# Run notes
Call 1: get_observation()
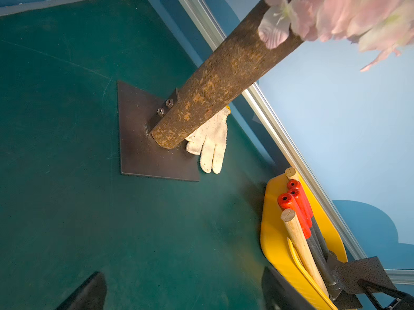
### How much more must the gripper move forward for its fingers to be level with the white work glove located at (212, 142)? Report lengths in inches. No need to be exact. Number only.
11

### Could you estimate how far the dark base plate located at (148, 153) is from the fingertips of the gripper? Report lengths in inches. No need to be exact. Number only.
7

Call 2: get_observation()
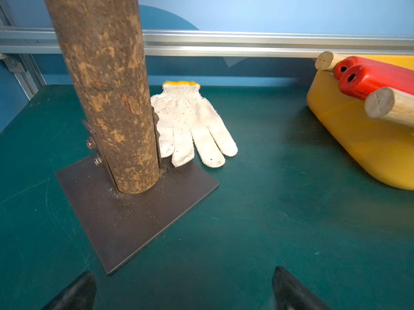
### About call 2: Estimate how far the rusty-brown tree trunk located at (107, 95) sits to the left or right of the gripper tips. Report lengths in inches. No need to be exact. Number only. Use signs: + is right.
-2

